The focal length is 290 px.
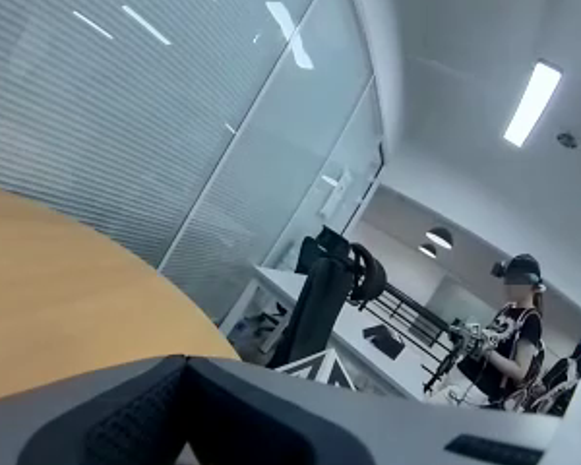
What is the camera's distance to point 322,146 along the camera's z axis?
212.9cm

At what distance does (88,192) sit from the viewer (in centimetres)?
80.3

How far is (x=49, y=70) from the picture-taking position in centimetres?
51.3

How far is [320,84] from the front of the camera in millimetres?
1667

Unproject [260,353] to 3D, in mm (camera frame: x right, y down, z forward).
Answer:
(-216, 1033, 2438)

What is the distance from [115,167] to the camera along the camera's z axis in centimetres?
84.7

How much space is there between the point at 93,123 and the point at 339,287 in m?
0.990

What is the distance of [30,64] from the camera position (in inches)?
18.22

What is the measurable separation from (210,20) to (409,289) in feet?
16.993

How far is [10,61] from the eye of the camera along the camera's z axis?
41.6 centimetres

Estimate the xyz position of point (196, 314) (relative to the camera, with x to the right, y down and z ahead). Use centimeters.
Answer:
(-22.3, 20.9, 68.9)

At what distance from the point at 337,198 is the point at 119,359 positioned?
2.863 meters

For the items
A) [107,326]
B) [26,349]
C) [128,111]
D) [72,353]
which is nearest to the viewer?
[26,349]

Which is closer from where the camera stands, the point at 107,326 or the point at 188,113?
the point at 107,326

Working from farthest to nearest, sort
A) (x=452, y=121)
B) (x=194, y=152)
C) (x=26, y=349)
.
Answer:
(x=452, y=121) > (x=194, y=152) > (x=26, y=349)

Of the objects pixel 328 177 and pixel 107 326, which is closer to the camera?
pixel 107 326

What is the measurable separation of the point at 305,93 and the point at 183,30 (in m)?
0.901

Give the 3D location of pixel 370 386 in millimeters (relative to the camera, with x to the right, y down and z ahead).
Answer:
(361, 632, 1207)

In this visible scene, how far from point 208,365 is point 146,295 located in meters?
0.597

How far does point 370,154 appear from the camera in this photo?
3.287 metres

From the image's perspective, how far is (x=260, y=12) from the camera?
101.7cm

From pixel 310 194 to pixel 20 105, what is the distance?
2089 mm

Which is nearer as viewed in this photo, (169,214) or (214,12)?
(214,12)
